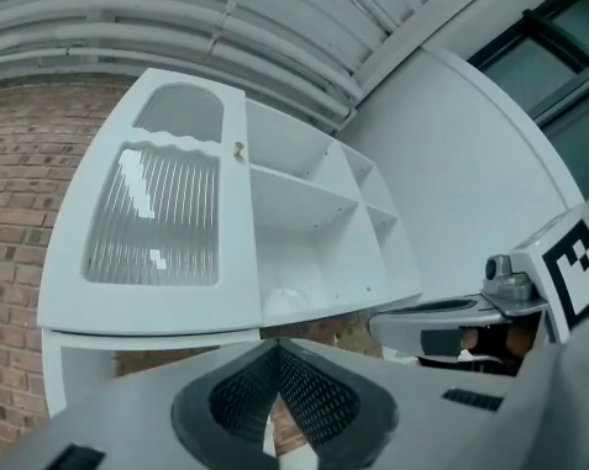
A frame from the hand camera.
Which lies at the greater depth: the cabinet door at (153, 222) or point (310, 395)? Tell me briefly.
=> Farther: the cabinet door at (153, 222)
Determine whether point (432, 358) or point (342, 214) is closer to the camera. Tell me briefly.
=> That would be point (432, 358).
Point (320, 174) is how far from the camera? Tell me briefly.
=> Somewhere near 76.5 cm.
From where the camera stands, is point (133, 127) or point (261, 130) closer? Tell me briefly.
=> Point (133, 127) is closest.
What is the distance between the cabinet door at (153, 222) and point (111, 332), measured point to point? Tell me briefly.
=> My estimate is 15.3 cm.
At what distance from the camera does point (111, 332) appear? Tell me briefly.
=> Its depth is about 13.5 cm.
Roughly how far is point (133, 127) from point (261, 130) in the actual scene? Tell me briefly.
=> Around 44.4 cm, point to point.
